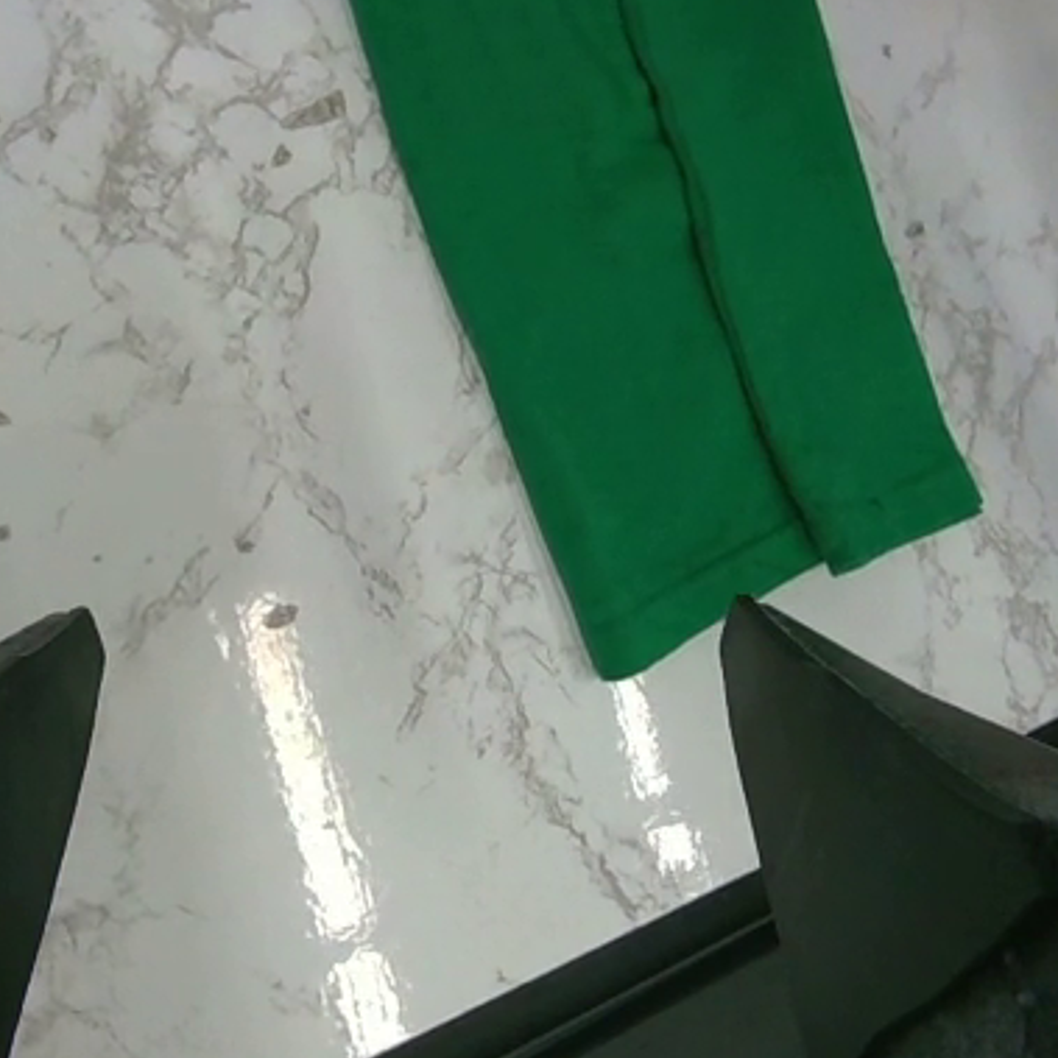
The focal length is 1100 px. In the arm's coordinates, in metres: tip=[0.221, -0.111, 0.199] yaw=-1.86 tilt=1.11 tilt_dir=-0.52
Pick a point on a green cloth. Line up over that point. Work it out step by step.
Green cloth: pixel (584, 9)
Where the gripper would land: (145, 667)
Error right in the image ≈ 0.151 m
Error up in the image ≈ 0.246 m
Image right, in the arm's axes = (cos(yaw), sin(yaw)) = (cos(-1.86), sin(-1.86)) = (-0.285, -0.958)
Image up, in the arm's axes = (-sin(yaw), cos(yaw)) = (0.958, -0.285)
Move = error right × image right + error up × image up = 0.151 × (-0.285, -0.958) + 0.246 × (0.958, -0.285) = (0.193, -0.215) m
Goal = tip + move = (0.221, -0.111) + (0.193, -0.215) = (0.414, -0.326) m
Distance to move = √(0.193² + (-0.215)²) = 0.289 m
Already lined up (within 0.02 m)? 0.289 ≥ 0.02, so no
